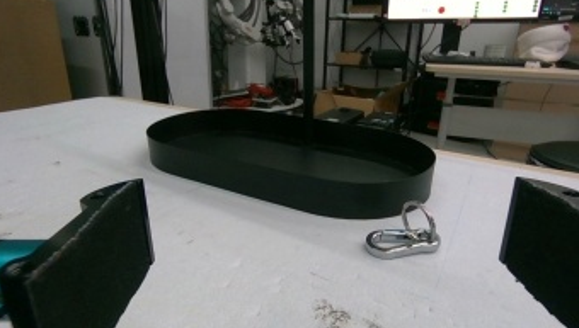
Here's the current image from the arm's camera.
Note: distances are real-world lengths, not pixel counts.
line length pixel [343, 96] to pixel [201, 240]	257.0 cm
clip in view	YES
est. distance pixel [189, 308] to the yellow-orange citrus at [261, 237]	no yellow-orange citrus in this image
pixel [547, 96] range from camera	205.7 cm
sensor-to-tray at [292, 160] distance	38.3 cm
